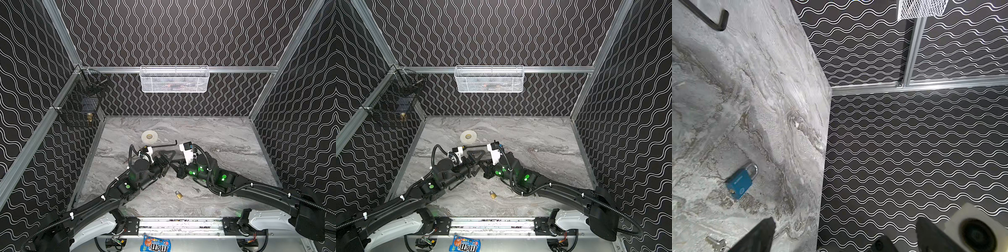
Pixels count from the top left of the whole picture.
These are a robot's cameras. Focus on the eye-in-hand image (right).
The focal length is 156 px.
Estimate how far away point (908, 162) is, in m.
0.69
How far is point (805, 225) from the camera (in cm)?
53.9
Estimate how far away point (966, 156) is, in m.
0.64
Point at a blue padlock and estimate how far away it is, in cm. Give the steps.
Position in the image: (741, 179)
Edge pixels: (736, 171), (749, 187)
Size in the image = √((749 − 736)² + (187 − 171)²) = 21 px
Physical size ≈ 3.7 cm
Distance from the camera = focal length × physical size ÷ size in the image = 156 × 3.7 ÷ 21 = 27.5 cm
